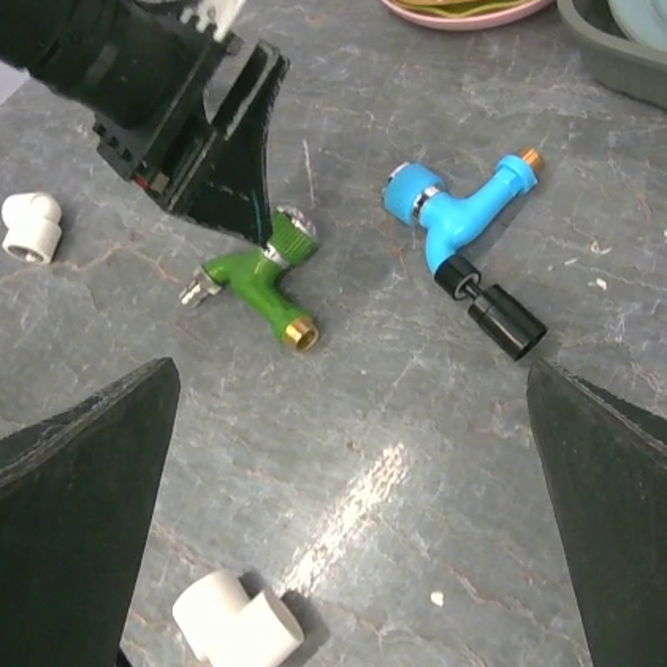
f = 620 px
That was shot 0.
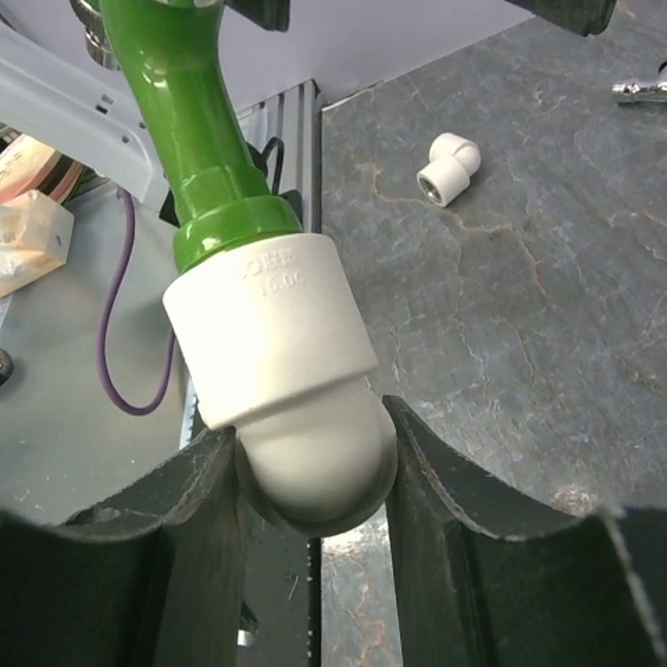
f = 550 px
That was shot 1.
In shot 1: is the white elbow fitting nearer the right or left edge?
right
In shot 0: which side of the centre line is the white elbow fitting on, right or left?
left
